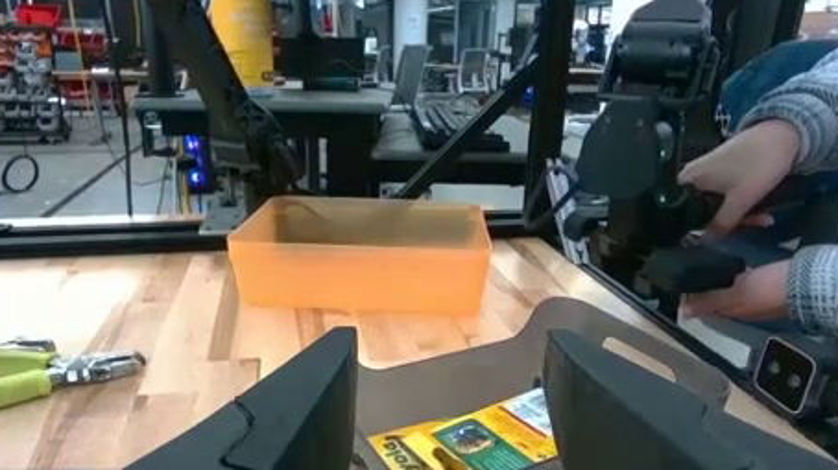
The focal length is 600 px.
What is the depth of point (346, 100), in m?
1.031
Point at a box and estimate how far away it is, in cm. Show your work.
Location: (344, 253)
Endpoints: (229, 249), (487, 259)
Apparent size = √((487 − 229)² + (259 − 249)²) = 258 px
Real size ≈ 24.2 cm
Distance from the camera = focal length × real size ÷ apparent size = 600 × 24.2 ÷ 258 = 56.3 cm
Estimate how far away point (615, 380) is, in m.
0.082
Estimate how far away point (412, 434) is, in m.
0.339
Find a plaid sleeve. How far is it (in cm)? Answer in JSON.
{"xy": [837, 100], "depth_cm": 40.9}
